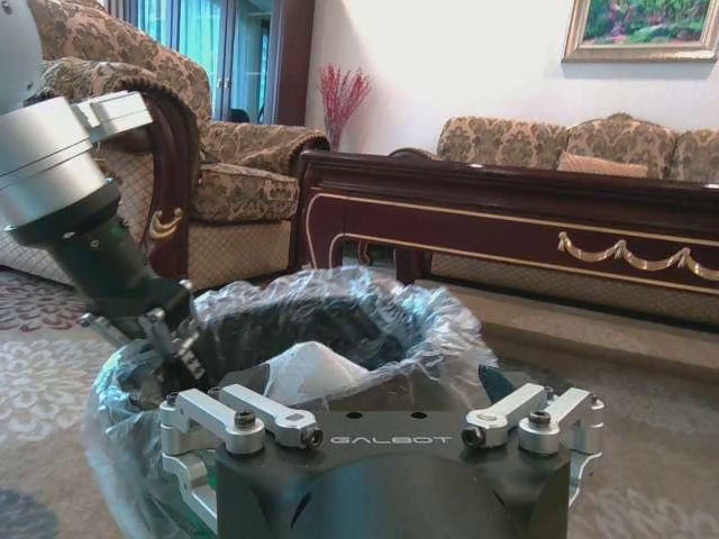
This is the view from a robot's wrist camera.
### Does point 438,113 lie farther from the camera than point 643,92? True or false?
true

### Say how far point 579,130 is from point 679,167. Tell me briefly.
The vector from point 579,130 to point 679,167 has a length of 0.55 m.

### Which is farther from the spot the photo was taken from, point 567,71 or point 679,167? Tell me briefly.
Between point 567,71 and point 679,167, the one lying at greater depth is point 567,71.

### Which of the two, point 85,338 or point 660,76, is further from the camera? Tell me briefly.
From the camera's viewpoint, the farther of point 85,338 and point 660,76 is point 660,76.

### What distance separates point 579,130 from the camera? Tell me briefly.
Point 579,130 has a depth from the camera of 2.54 m.

